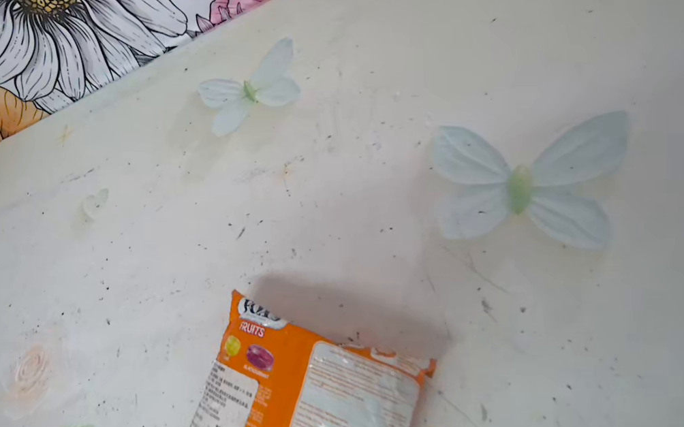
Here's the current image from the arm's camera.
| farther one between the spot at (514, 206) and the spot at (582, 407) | the spot at (514, 206) |
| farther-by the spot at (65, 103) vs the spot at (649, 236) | 0.260 meters |
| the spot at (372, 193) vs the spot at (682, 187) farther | the spot at (372, 193) |
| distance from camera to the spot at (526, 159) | 0.327 meters |
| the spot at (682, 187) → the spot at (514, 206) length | 0.075 meters |
